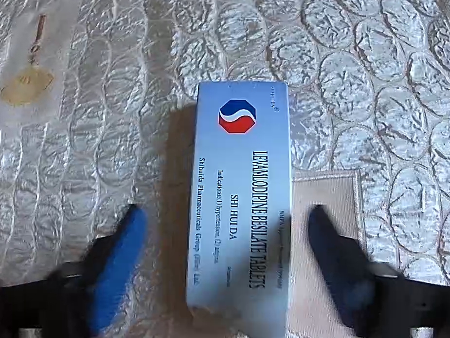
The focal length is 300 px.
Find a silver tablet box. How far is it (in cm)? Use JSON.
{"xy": [240, 202], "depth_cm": 11.9}
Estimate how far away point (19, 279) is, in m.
0.15
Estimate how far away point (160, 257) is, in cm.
14.7
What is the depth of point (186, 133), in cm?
16.7
